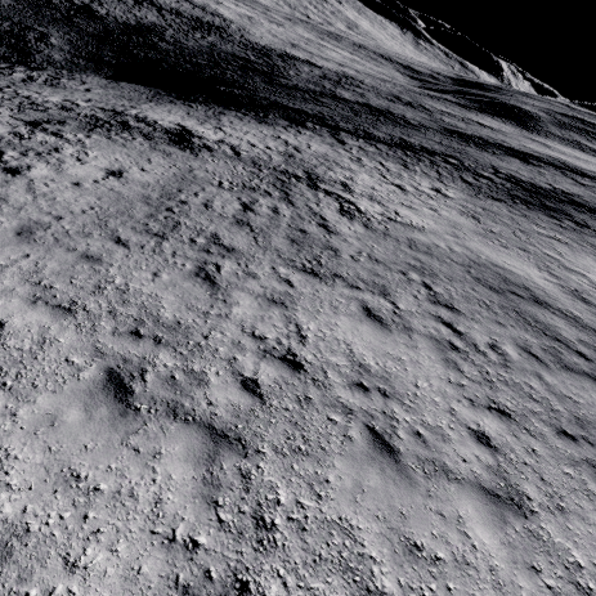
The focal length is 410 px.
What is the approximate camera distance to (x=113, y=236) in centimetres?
1095

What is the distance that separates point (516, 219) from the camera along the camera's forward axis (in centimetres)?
2321

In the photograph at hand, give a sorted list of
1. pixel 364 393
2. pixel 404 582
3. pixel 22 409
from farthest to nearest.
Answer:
pixel 364 393 > pixel 22 409 > pixel 404 582

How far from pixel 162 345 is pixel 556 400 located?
26.6 ft

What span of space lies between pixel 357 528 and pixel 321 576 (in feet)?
2.48

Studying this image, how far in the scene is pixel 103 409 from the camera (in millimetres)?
6037

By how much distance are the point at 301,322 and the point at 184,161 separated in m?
13.5

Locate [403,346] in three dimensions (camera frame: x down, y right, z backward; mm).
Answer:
(1091, 2396, -9029)

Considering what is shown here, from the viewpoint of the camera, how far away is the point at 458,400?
773cm

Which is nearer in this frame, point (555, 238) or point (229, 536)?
point (229, 536)

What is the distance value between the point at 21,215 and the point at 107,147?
31.0ft

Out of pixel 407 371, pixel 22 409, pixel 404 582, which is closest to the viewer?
pixel 404 582

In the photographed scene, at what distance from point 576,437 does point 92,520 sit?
807cm

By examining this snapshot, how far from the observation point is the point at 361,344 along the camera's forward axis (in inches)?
346

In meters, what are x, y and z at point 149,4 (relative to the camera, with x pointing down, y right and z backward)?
(-53.45, -26.43, -77.83)

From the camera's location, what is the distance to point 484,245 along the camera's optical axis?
17.5 metres

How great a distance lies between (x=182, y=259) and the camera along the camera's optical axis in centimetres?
1058

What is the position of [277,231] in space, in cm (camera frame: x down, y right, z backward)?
(-223, -61, -1379)

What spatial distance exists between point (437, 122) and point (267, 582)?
57.6 metres

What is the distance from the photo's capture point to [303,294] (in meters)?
10.2

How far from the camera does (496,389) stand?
8311mm

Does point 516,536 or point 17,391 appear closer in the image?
point 516,536

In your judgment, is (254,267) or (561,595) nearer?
(561,595)
